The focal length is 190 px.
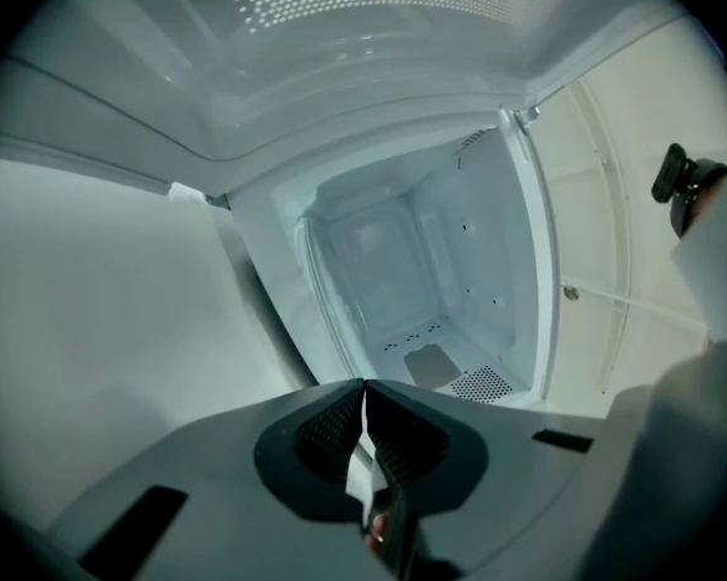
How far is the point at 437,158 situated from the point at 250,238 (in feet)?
0.637

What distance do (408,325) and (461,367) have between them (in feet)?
0.521

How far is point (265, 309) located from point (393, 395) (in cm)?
11.1

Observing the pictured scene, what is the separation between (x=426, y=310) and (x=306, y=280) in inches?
13.38

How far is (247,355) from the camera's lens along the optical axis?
9.9 centimetres

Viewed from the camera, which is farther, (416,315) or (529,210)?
(416,315)

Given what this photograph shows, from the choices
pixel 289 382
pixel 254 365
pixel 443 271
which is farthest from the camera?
pixel 443 271

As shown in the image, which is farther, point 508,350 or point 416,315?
point 416,315

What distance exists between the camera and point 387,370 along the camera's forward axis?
31.9 centimetres

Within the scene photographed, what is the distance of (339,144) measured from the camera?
8.5 centimetres

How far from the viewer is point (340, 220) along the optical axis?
0.347 metres

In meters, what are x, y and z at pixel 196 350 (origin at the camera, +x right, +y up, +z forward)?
(-0.074, -0.027, 0.066)

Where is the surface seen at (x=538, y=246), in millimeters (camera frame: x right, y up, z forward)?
(147, 36, 121)

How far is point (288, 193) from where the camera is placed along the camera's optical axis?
104 mm

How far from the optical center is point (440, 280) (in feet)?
1.173

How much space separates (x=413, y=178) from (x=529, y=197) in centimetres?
17.0

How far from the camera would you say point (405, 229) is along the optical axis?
0.360 m

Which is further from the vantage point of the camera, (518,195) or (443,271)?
(443,271)

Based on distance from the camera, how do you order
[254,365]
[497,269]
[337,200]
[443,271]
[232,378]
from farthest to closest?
[443,271]
[337,200]
[497,269]
[254,365]
[232,378]

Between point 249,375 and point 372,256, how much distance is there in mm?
311

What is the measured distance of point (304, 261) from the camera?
11.2 centimetres

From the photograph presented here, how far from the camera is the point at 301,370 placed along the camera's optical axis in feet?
0.501

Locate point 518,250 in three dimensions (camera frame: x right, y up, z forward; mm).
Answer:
(146, 37, 144)
